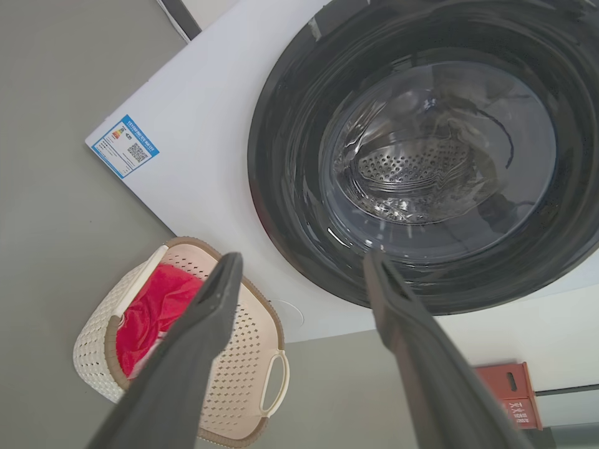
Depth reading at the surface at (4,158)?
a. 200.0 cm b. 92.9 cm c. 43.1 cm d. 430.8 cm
c. 43.1 cm
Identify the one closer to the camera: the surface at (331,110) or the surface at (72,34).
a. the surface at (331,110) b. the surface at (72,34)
a. the surface at (331,110)
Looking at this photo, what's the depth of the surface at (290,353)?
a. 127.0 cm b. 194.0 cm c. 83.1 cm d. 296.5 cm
c. 83.1 cm
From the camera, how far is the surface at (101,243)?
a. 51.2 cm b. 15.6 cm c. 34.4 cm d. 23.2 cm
a. 51.2 cm
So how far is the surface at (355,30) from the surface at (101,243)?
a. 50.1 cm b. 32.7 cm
a. 50.1 cm
